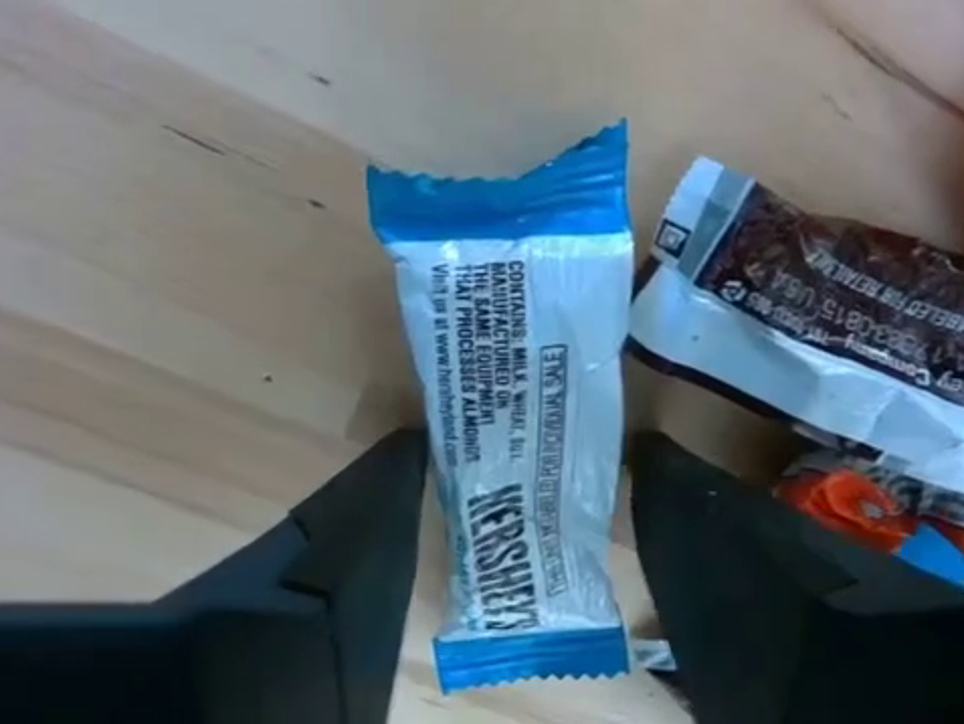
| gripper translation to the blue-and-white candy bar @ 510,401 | Left by 0.6cm / up by 1.9cm / back by 1.4cm. |
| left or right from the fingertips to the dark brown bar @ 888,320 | Right. |
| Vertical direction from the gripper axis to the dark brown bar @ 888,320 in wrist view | Up. |
